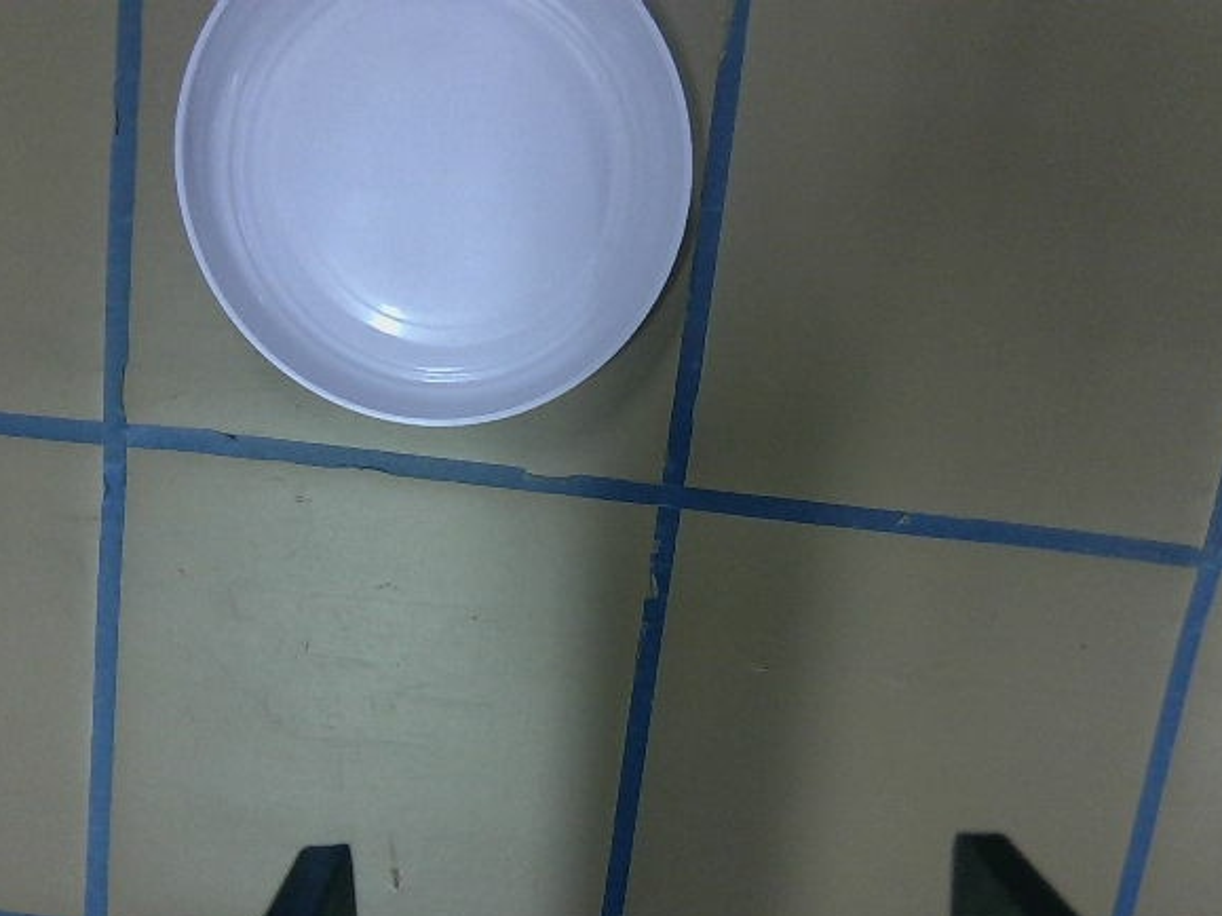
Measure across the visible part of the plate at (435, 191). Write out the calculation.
Actual size ≈ 19.9 cm
Edges: (182, 213), (686, 213)
Size in pixels = 686 - 182 = 504 px
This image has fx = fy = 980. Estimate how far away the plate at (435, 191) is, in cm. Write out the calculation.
Depth = focal length · actual size / size in pixels = 980 · 19.9 / 504 = 38.7 cm
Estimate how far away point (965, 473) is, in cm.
42.9
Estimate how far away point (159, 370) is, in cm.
42.1
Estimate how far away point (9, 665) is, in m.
0.44
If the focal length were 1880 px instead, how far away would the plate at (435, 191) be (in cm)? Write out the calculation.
Depth = focal length · actual size / size in pixels = 1880 · 19.9 / 504 = 74.2 cm
